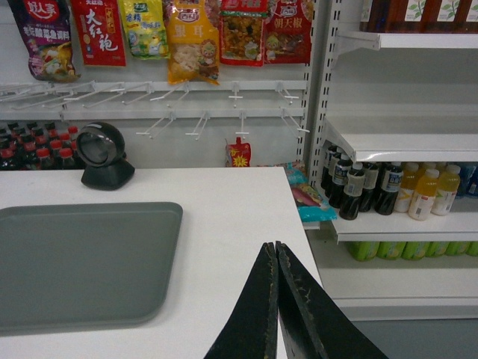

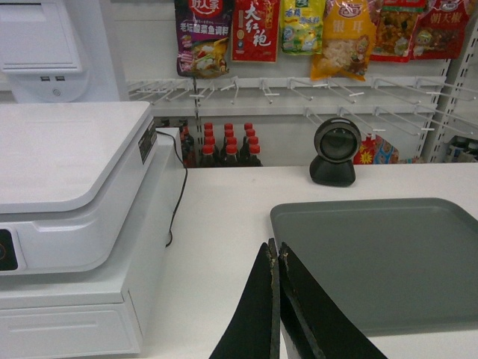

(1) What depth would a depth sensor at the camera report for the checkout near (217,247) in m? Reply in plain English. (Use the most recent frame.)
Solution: Maybe 0.473 m.
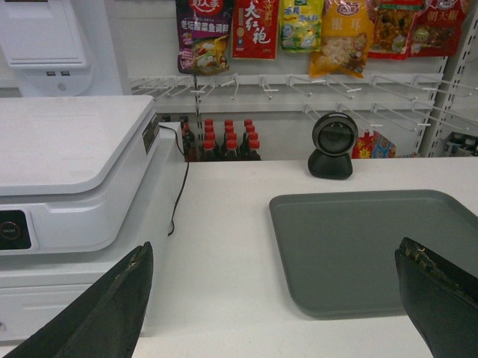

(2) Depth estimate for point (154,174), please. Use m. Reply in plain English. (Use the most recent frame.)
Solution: The depth is 0.436 m.
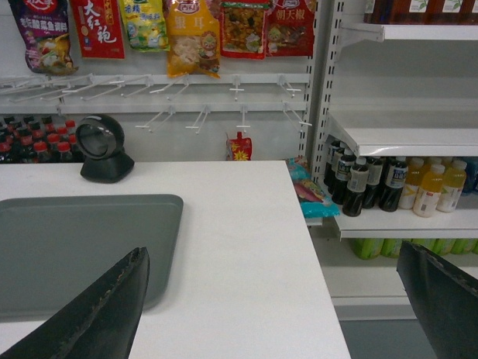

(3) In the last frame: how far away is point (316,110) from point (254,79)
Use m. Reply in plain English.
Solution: Looks like 0.263 m.
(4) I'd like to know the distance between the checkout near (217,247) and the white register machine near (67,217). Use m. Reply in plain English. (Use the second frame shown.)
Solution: My estimate is 0.259 m.
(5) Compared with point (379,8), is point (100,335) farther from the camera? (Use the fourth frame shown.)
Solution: no
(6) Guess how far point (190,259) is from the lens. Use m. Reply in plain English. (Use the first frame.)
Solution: 0.459 m from the camera.
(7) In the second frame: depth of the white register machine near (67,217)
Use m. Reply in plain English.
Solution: 0.245 m or so.
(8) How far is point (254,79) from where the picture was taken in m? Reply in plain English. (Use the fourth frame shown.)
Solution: I'd estimate 1.074 m.
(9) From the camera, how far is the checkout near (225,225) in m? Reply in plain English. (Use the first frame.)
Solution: Maybe 0.536 m.
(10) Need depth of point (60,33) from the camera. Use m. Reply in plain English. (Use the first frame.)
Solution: Around 0.906 m.
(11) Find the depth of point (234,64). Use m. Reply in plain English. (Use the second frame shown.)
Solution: Point (234,64) sits about 0.995 m away.
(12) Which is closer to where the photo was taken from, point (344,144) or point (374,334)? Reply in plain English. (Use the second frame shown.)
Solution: Pretty sure it's point (374,334).
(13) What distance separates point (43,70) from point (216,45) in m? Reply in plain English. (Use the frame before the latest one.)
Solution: I'd say 0.543 m.
